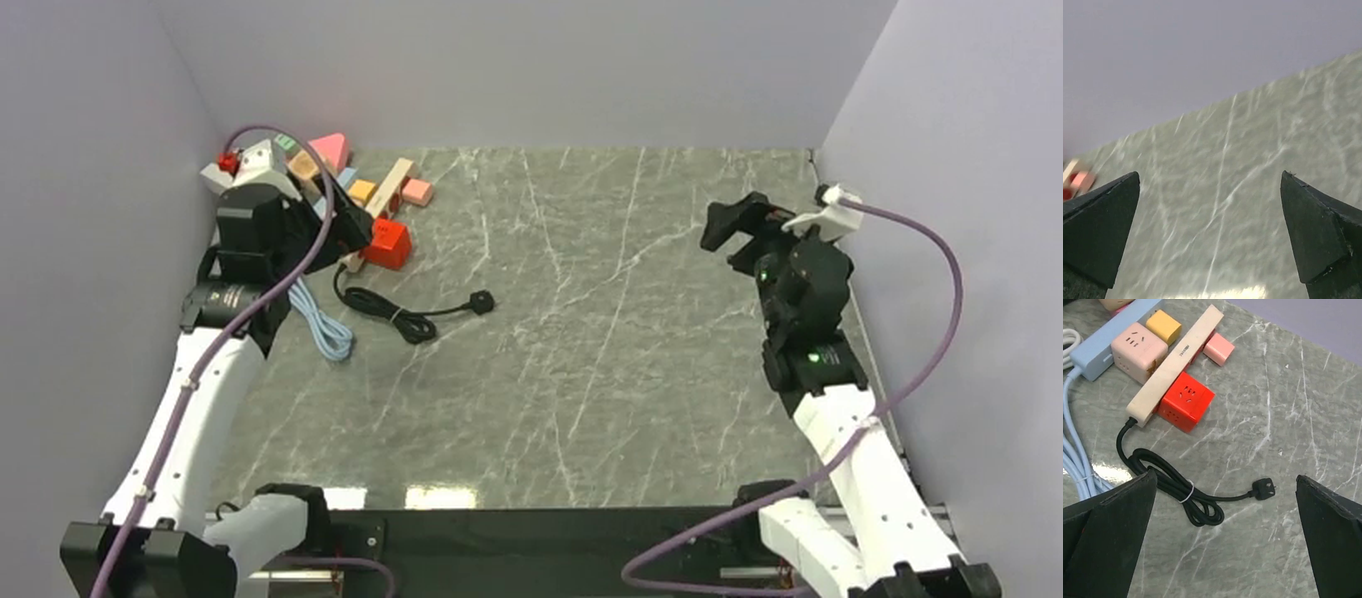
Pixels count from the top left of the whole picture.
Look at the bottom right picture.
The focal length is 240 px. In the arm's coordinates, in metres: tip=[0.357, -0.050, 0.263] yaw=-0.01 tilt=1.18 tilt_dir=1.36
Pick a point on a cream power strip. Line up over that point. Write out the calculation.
Cream power strip: at (1176, 361)
Where the gripper would land: (1159, 498)
Gap right in the image ≈ -0.003 m
Gap up in the image ≈ 0.199 m
Image right, in the arm's axes = (cos(yaw), sin(yaw)) = (cos(-0.01), sin(-0.01)) = (1.000, -0.010)
Image up, in the arm's axes = (-sin(yaw), cos(yaw)) = (0.010, 1.000)
Move = gap right * image right + gap up * image up = -0.003 * (1.000, -0.010) + 0.199 * (0.010, 1.000) = (-0.001, 0.199) m
New position = tip + move = (0.357, -0.050) + (-0.001, 0.199) = (0.356, 0.149) m
Length of the move = sqrt((-0.001)^2 + 0.199^2) = 0.199 m
Lined up already (within 0.02 m)? 0.199 >= 0.02, so no
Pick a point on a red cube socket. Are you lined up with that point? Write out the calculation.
Red cube socket: at (1185, 402)
Where the gripper would land: (1159, 498)
Gap right in the image ≈ 0.014 m
Gap up in the image ≈ 0.133 m
Image right, in the arm's axes = (cos(yaw), sin(yaw)) = (cos(-0.01), sin(-0.01)) = (1.000, -0.010)
Image up, in the arm's axes = (-sin(yaw), cos(yaw)) = (0.010, 1.000)
Move = gap right * image right + gap up * image up = 0.014 * (1.000, -0.010) + 0.133 * (0.010, 1.000) = (0.015, 0.133) m
New position = tip + move = (0.357, -0.050) + (0.015, 0.133) = (0.372, 0.083) m
Length of the move = sqrt(0.015^2 + 0.133^2) = 0.134 m
Lined up (within 0.02 m)? 0.134 >= 0.02, so no
